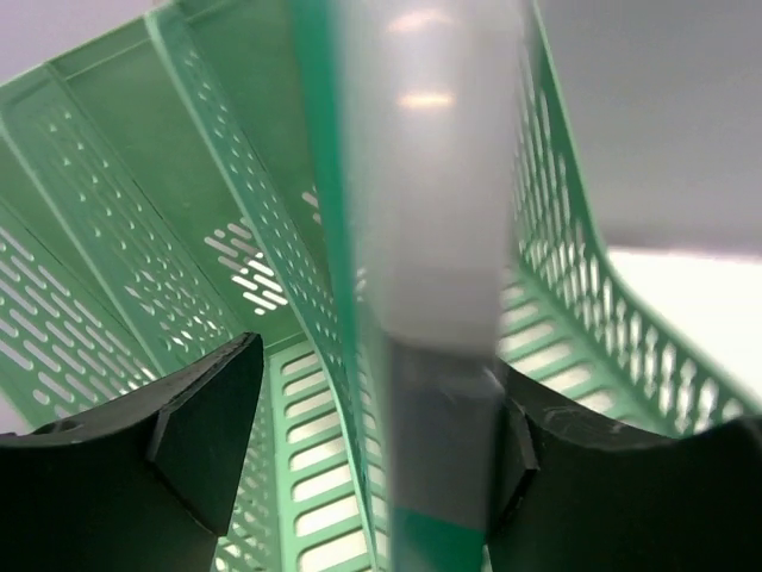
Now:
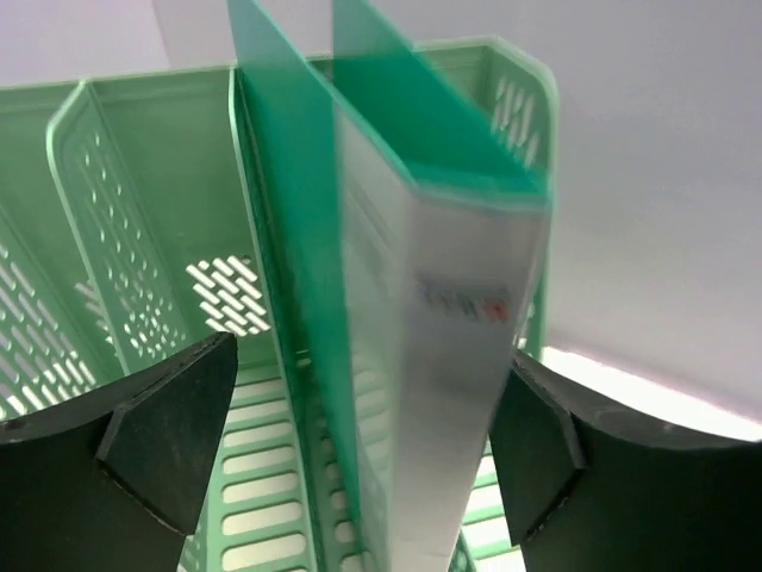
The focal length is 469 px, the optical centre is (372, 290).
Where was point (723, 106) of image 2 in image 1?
out of view
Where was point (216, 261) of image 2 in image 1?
[230, 227]
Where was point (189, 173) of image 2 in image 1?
[172, 135]
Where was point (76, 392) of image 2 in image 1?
[132, 384]
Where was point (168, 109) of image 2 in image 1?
[128, 70]
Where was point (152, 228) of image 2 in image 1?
[158, 203]
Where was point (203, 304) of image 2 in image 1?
[233, 277]
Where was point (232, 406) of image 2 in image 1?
[291, 380]
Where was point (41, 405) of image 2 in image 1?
[89, 394]
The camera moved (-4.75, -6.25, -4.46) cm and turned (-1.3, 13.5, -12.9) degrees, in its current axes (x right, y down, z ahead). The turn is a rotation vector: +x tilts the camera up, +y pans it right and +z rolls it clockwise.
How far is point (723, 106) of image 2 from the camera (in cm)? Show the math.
In image 1: out of view, so can't triangulate
Depth ≈ 29.3 cm
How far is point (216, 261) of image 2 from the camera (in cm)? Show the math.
In image 1: (230, 227)
Lens distortion: small
Without the rotation = (230, 227) rotated by (1.3, -13.5, 12.9) degrees = (119, 162)
Disparity in y = 162 - 261 = -99 px
Pixels from centre = 162 - 290 = -128 px
Depth = (focal length × move down - pixels from centre × move ahead) / disparity = (469 × (-6.25) - (-128) × (-4.46)) / (-99) = (-2931.25 - 570.88) / (-99) = -3502.13 / (-99) = 35.4 cm
